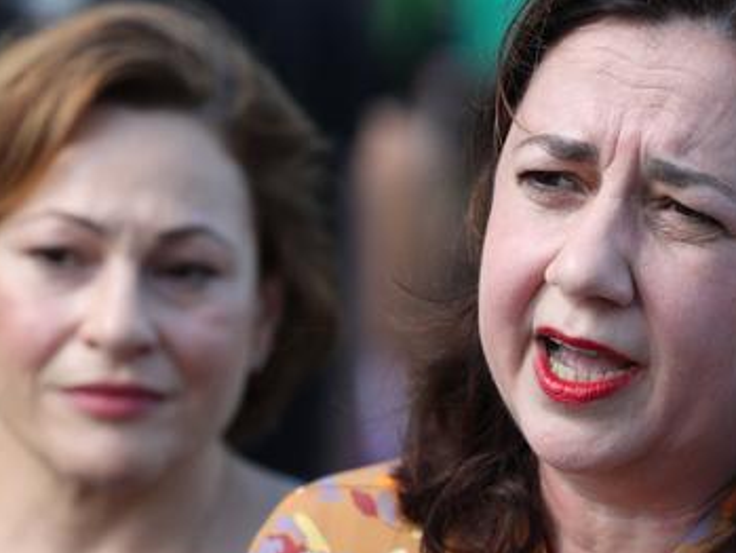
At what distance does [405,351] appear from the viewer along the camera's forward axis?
6.48 m

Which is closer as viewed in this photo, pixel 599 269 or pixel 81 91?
pixel 599 269

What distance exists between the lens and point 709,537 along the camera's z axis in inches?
220

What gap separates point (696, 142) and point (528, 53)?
0.45 metres

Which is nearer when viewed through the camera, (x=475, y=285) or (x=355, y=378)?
(x=475, y=285)

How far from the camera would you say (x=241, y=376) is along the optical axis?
7320mm

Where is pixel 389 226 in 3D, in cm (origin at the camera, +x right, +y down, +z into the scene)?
(7, -17, 1603)

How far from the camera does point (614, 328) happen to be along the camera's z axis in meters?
5.28

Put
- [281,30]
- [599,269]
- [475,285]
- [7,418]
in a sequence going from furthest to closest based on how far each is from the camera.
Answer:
1. [281,30]
2. [7,418]
3. [475,285]
4. [599,269]

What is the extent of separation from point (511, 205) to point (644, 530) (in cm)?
44

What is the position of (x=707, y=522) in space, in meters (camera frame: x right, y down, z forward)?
(0.40, 0.29, 5.62)

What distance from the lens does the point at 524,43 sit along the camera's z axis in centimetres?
573

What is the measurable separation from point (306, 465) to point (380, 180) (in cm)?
486

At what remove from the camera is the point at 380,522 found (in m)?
6.08

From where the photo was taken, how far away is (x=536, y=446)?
544 cm

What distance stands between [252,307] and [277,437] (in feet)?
12.7

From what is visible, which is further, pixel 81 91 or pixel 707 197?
pixel 81 91

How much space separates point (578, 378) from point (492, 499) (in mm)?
582

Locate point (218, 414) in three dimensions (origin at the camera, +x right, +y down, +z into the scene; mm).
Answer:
(-225, 208, 7227)

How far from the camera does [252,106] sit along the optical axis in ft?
24.9

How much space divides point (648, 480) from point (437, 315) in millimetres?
771

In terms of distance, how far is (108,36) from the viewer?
740 cm

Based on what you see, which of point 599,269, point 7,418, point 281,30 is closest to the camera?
point 599,269
